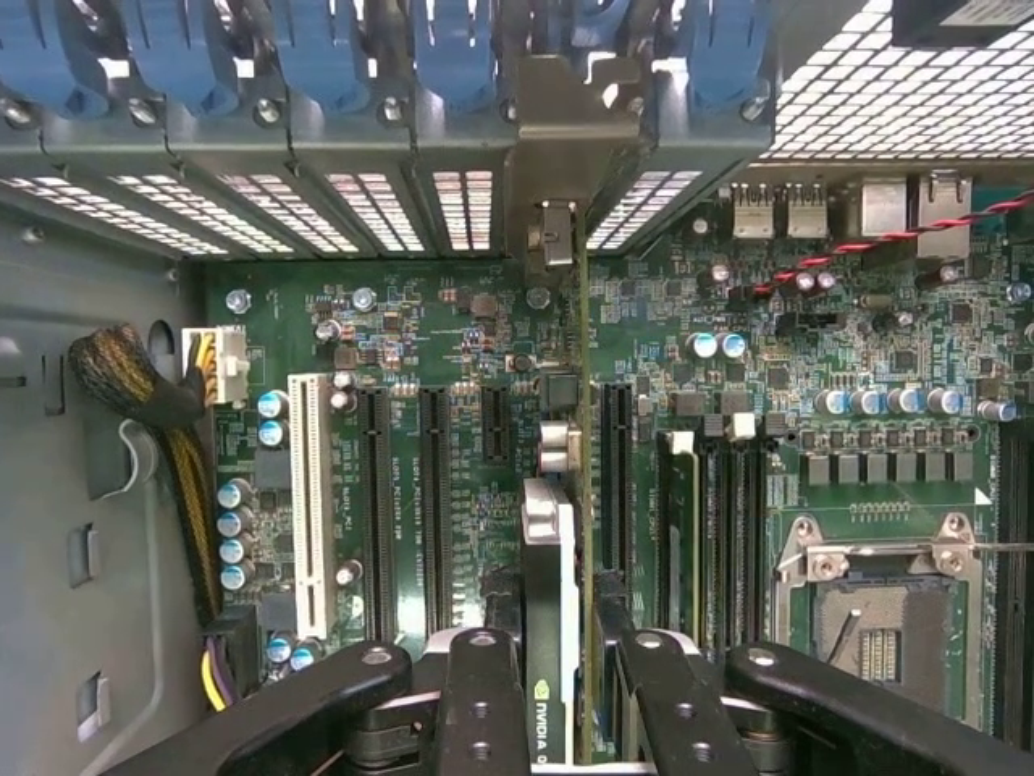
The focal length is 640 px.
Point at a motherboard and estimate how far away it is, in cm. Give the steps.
Location: (792, 469)
Endpoints: (216, 420), (999, 474)
Size in the image = √((999 − 216)² + (474 − 420)²) = 785 px
Physical size ≈ 27.6 cm
Depth = focal length × physical size / size in the image = 640 × 27.6 / 785 = 22.5 cm
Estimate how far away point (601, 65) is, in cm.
10.4
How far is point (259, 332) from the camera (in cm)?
21.2
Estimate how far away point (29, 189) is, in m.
0.123
